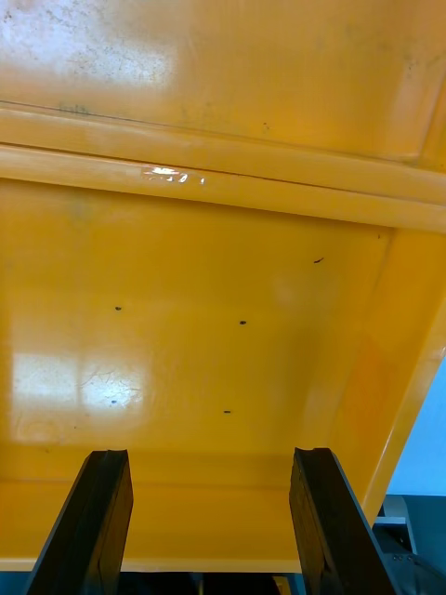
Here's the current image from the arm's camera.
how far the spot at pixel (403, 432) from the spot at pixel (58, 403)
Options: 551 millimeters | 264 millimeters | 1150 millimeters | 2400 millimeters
264 millimeters
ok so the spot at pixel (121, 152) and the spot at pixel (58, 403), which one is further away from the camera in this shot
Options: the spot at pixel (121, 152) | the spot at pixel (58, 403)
the spot at pixel (58, 403)
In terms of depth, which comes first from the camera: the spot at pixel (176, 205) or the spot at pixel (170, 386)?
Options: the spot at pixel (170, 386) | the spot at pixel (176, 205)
the spot at pixel (176, 205)
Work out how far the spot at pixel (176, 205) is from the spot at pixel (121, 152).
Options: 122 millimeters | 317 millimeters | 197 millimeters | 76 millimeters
76 millimeters
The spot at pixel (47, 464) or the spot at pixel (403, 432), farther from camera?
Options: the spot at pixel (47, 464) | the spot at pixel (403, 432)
the spot at pixel (47, 464)
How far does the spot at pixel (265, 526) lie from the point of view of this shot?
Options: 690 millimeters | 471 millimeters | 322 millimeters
322 millimeters
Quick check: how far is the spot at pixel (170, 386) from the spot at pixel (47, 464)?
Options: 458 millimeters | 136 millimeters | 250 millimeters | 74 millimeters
136 millimeters
